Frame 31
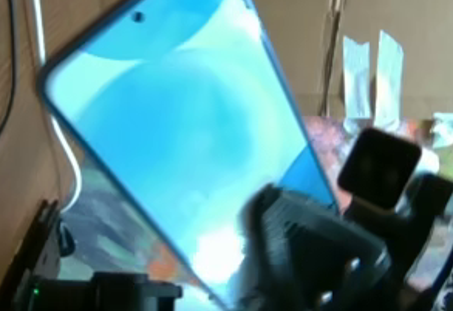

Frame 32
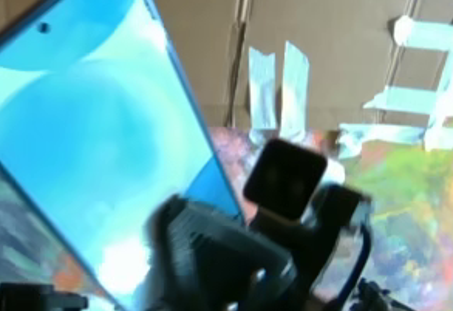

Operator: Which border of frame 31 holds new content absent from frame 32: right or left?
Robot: left
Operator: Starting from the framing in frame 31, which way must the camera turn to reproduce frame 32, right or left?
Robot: right
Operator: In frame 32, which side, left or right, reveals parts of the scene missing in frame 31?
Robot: right
